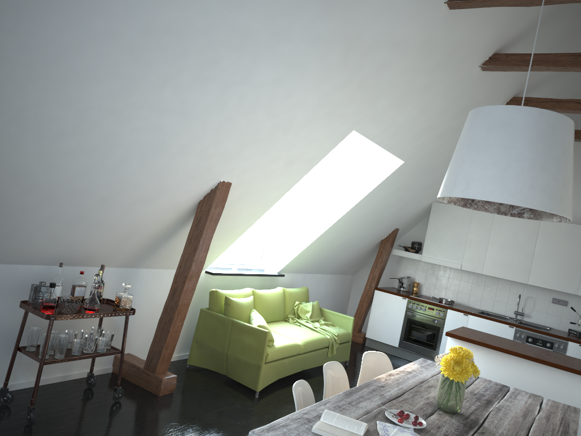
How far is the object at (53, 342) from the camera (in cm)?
353.9
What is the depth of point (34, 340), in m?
3.49
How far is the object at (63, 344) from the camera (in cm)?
349.5
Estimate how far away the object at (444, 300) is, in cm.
751.3
